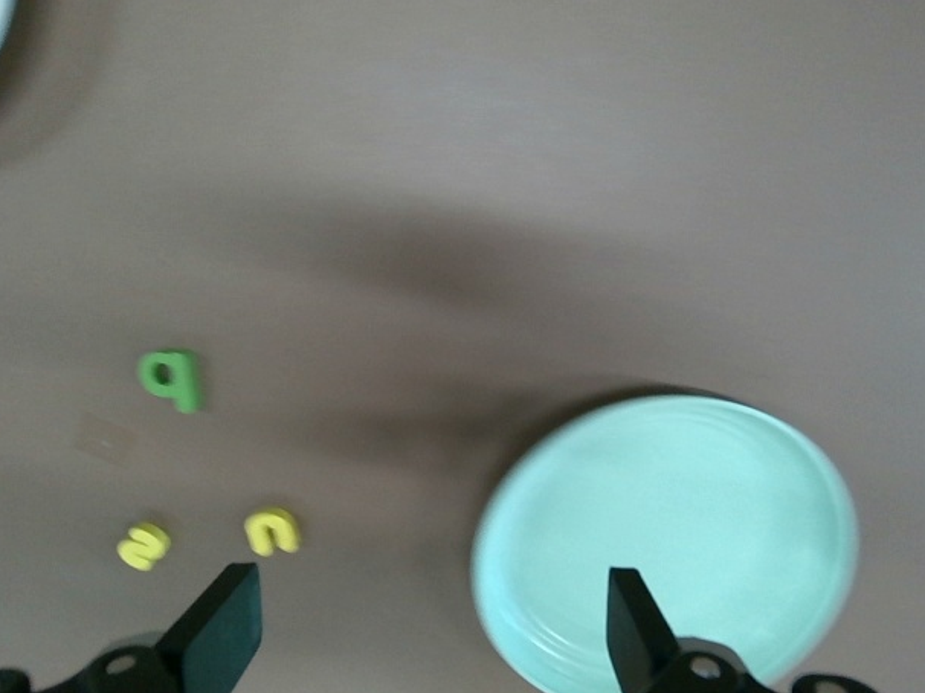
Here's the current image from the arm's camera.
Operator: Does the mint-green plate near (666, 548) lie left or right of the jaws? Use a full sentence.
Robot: With respect to the fingers, the mint-green plate near (666, 548) is located on the right.
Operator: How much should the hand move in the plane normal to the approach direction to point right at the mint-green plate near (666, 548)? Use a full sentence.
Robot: The in-plane displacement from the gripper axis to the mint-green plate near (666, 548) amounts to 12 cm right and 6 cm down.
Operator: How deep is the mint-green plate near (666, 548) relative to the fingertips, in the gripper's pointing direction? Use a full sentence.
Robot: The mint-green plate near (666, 548) lies ahead of the gripper tips, along the gripper axis, by 16 cm.
